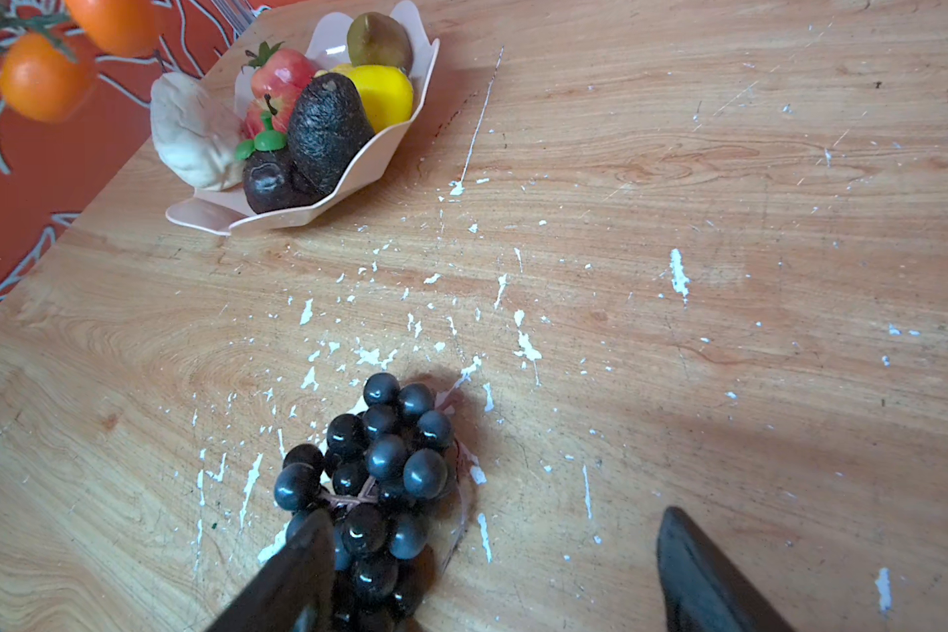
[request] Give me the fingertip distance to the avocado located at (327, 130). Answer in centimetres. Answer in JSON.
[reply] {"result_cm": 26.6}
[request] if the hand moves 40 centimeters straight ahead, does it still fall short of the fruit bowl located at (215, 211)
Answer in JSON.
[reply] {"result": false}
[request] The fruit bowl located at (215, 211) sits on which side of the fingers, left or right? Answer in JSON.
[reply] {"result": "left"}
